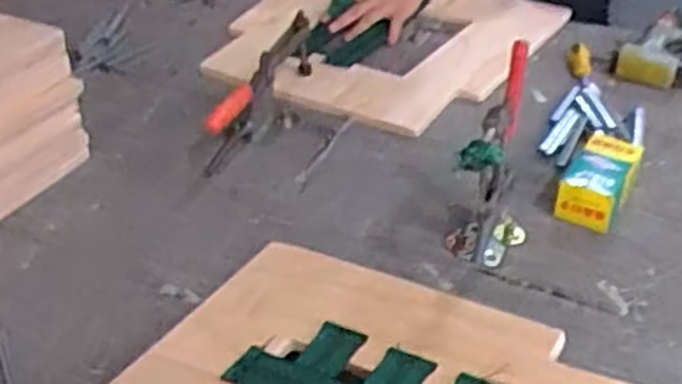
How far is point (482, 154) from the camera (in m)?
0.81
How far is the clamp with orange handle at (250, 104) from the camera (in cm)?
111.8
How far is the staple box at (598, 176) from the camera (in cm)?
98.6
